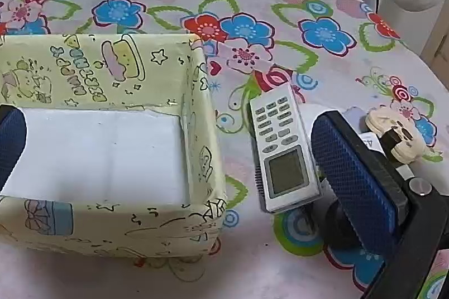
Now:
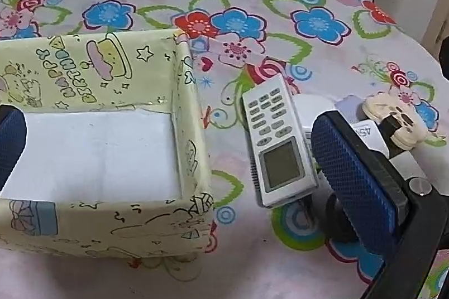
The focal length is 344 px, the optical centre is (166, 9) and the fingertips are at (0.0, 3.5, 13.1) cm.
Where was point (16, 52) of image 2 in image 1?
[29, 48]
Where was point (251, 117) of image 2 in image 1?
[257, 124]
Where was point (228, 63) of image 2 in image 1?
[236, 68]
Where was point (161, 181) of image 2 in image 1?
[168, 183]
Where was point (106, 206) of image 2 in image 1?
[123, 208]
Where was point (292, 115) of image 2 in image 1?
[298, 124]
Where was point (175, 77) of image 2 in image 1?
[189, 82]
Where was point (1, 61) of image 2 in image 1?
[13, 55]
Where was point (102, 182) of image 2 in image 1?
[109, 183]
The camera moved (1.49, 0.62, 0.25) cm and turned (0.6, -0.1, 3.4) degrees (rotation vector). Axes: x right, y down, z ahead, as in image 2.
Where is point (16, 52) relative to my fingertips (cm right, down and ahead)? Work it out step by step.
Same point in image 1: (29, 48)
Lens distortion: too large to triangulate
Estimated depth ≈ 27.8 cm
Right of the camera ≈ -13.1 cm
Down from the camera ≈ 3.7 cm
Offset = (right, down, depth) - fingertips = (-13.1, 3.7, 27.8) - (0.0, 3.5, 13.1) = (-13.1, 0.2, 14.7) cm
Between the fingers? no
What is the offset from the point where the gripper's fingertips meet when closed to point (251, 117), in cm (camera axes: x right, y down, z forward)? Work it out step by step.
Same point in image 1: (257, 124)
Lens distortion: too large to triangulate
Estimated depth ≈ 29.6 cm
Right of the camera ≈ 7.7 cm
Down from the camera ≈ 9.8 cm
Offset = (right, down, depth) - fingertips = (7.7, 9.8, 29.6) - (0.0, 3.5, 13.1) = (7.7, 6.3, 16.5) cm
Between the fingers? no
